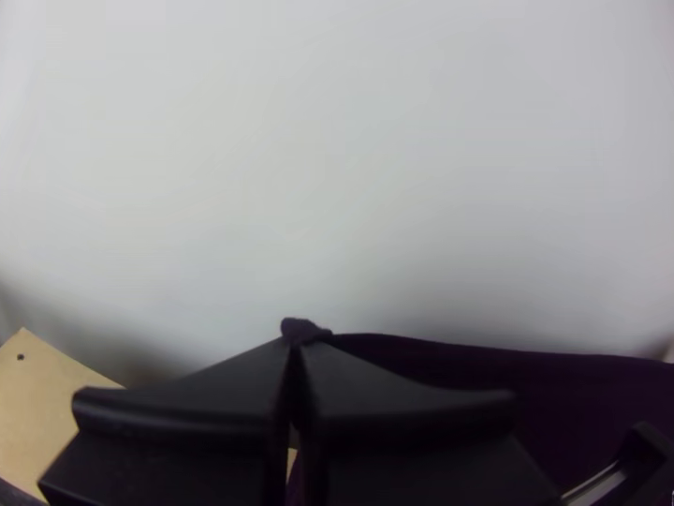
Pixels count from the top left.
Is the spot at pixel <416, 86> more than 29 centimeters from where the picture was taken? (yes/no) no
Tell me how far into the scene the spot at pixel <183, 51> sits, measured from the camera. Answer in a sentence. The distance from the camera to the spot at pixel <183, 51> comes out to 21.3 centimeters.
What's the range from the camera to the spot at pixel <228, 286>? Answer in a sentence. The camera is separated from the spot at pixel <228, 286> by 28.6 centimeters.
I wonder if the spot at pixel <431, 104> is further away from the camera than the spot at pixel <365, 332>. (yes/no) no
